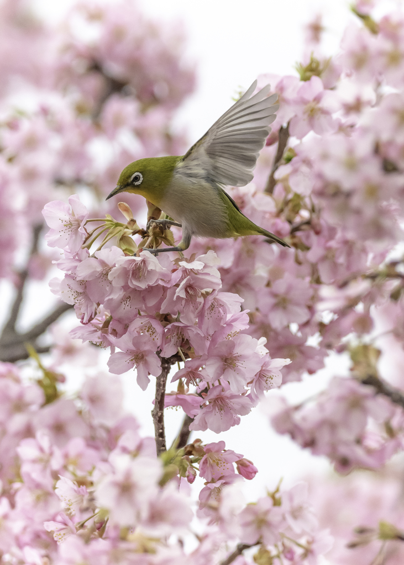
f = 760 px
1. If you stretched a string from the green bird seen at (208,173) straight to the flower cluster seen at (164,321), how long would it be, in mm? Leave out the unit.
101
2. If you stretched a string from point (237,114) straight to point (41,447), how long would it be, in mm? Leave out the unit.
280
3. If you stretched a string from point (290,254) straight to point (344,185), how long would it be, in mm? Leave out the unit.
68
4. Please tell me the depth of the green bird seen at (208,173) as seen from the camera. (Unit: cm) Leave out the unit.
45.1
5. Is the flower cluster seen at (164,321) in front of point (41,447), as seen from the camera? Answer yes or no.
Yes
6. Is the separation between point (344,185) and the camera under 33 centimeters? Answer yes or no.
No
